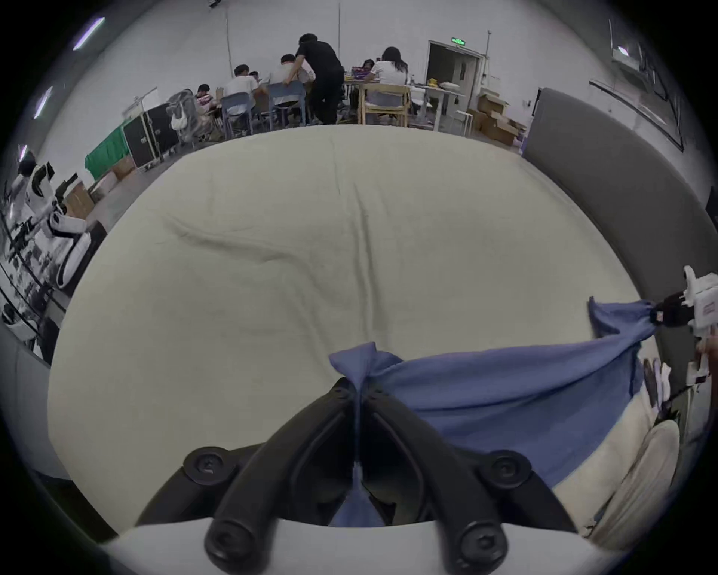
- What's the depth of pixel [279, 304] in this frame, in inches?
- 9.7 inches
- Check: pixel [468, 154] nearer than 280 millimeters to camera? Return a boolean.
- False
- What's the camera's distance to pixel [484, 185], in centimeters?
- 47.5 centimeters
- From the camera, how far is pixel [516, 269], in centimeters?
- 30.0 centimeters
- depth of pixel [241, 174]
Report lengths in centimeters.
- 47.1 centimeters
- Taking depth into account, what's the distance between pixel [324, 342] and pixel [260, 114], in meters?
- 3.341 meters
